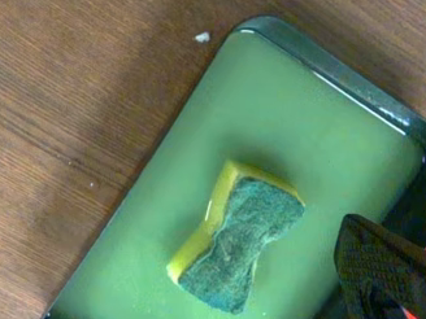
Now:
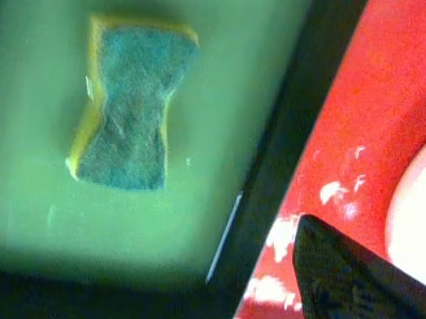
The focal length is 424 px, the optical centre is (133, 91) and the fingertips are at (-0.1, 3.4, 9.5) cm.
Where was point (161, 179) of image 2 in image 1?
[242, 308]
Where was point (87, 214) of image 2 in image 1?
[168, 315]
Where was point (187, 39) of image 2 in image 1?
[298, 205]
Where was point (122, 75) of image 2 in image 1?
[243, 216]
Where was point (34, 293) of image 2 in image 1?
out of view
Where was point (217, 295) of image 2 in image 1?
out of view
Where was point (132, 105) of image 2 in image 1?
[243, 241]
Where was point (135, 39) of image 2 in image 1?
[262, 193]
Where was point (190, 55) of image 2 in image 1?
[298, 217]
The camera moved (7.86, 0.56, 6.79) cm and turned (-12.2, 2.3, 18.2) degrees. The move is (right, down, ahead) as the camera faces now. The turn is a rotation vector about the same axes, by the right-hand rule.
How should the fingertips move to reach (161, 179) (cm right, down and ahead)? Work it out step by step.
Same point in image 1: (242, 308)
Lens distortion: small
With the camera's turn undone = (242, 308) rotated by (12.2, -2.3, -18.2) degrees = (261, 166)
Shift in x = 261 - 161 = 100 px
Pixels from centre = 261 - 133 = 128 px
Depth = (focal length * move right - pixels from centre * move ahead) / shift = (424 * 7.86 - 128 * 6.79) / 100 = (3332.64 - 869.12) / 100 = 2463.52 / 100 = 24.6 cm
Right of the camera = (x - centre x) * depth / focal length = (161 - 133) * 24.6 / 424 = 1.6 cm
Down from the camera = (y - centre y) * depth / focal length = (179 - 91) * 24.6 / 424 = 5.1 cm
Offset = (right, down, depth) - fingertips = (1.6, 5.1, 24.6) - (-0.1, 3.4, 9.5) = (1.7, 1.7, 15.1) cm
Between the fingers? no
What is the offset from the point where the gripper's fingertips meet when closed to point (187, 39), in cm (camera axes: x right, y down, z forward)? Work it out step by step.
Same point in image 1: (298, 205)
Lens distortion: small
With the camera's turn undone = (298, 205) rotated by (12.2, -2.3, -18.2) degrees = (288, 61)
Shift in x = 288 - 187 = 101 px
Pixels from centre = 288 - 133 = 155 px
Depth = (focal length * move right - pixels from centre * move ahead) / shift = (424 * 7.86 - 155 * 6.79) / 101 = (3332.64 - 1052.45) / 101 = 2280.19 / 101 = 22.6 cm
Right of the camera = (x - centre x) * depth / focal length = (187 - 133) * 22.6 / 424 = 2.9 cm
Down from the camera = (y - centre y) * depth / focal length = (39 - 91) * 22.6 / 424 = -2.8 cm
Offset = (right, down, depth) - fingertips = (2.9, -2.8, 22.6) - (-0.1, 3.4, 9.5) = (3.0, -6.2, 13.1) cm
Between the fingers? no
